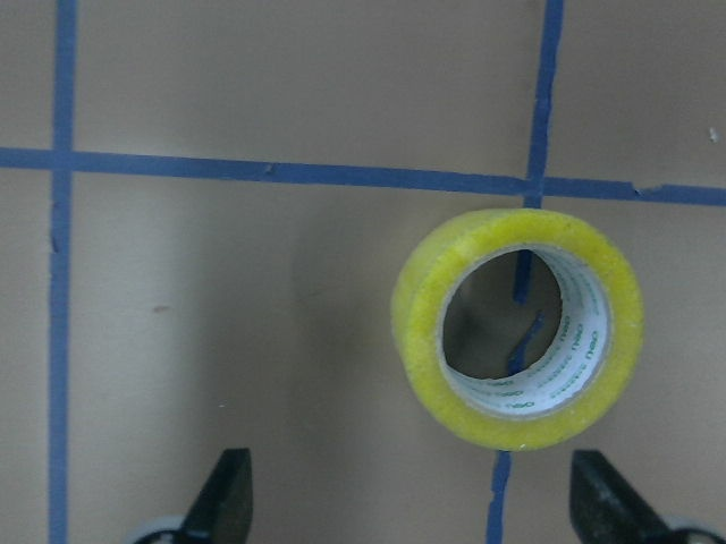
What depth would a depth sensor at the camera report for the spot at (707,206)? A rough figure will do.
=> about 27 cm
Straight-line distance, the spot at (76,104) to the spot at (459,419)? A rough figure will do.
=> about 22 cm
Is distance camera to the spot at (76,104) smaller than 46 cm? Answer yes or no.
=> yes
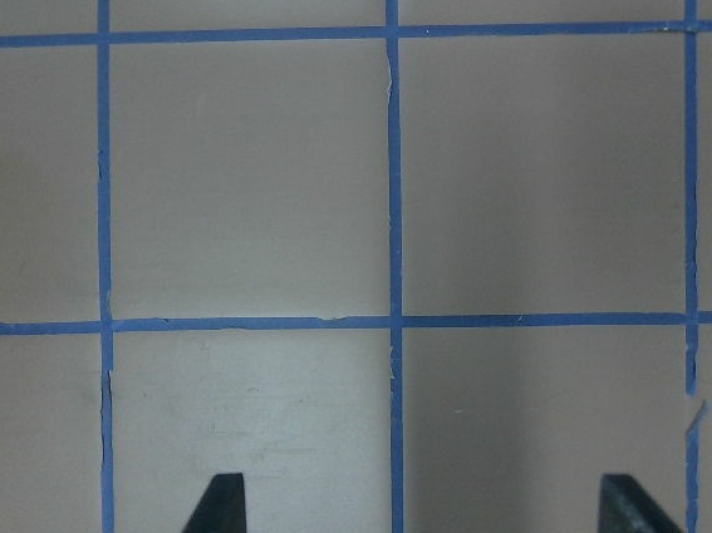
What depth would a depth sensor at the camera report for the spot at (373,497)? A rough figure will do.
=> about 47 cm
Straight-line distance, the spot at (589,167) to the spot at (516,521)? A rough figure will do.
=> about 30 cm
Is distance camera to the spot at (48,65) smaller than 22 cm? Answer yes or no.
=> no
